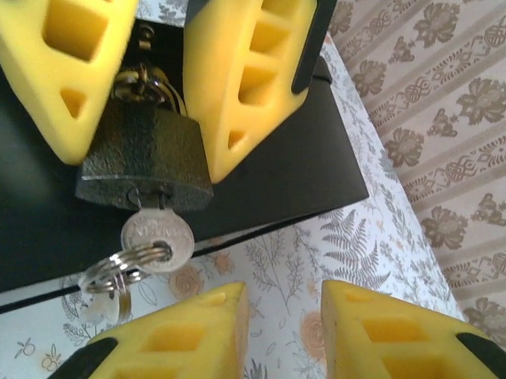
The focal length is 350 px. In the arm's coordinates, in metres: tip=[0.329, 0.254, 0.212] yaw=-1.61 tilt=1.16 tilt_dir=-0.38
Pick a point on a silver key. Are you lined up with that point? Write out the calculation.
Silver key: pixel (157, 235)
Spot straight below the gripper: (100, 362)
Error right in the image: about -0.037 m, after correcting for the viewing angle (in raw pixels, the point is right of the landing spot)
Error up in the image: about 0.009 m
Image right, in the arm's axes = (cos(yaw), sin(yaw)) = (cos(-1.61), sin(-1.61)) = (-0.039, -0.999)
Image up, in the arm's axes = (-sin(yaw), cos(yaw)) = (0.999, -0.039)
Move = error right * image right + error up * image up = -0.037 * (-0.039, -0.999) + 0.009 * (0.999, -0.039) = (0.010, 0.037) m
New position = tip + move = (0.329, 0.254) + (0.010, 0.037) = (0.339, 0.291) m
Distance to move = sqrt(0.010^2 + 0.037^2) = 0.038 m
Lined up (within 0.02 m)? 0.038 >= 0.02, so no
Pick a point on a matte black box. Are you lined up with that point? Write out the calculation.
Matte black box: pixel (288, 166)
Spot straight below the gripper: (100, 362)
Error right in the image: about 0.019 m
Error up in the image: about 0.062 m
Image right, in the arm's axes = (cos(yaw), sin(yaw)) = (cos(-1.61), sin(-1.61)) = (-0.039, -0.999)
Image up, in the arm's axes = (-sin(yaw), cos(yaw)) = (0.999, -0.039)
Move = error right * image right + error up * image up = 0.019 * (-0.039, -0.999) + 0.062 * (0.999, -0.039) = (0.061, -0.021) m
New position = tip + move = (0.329, 0.254) + (0.061, -0.021) = (0.390, 0.233) m
Distance to move = sqrt(0.061^2 + (-0.021)^2) = 0.065 m
Lined up (within 0.02 m)? 0.065 >= 0.02, so no
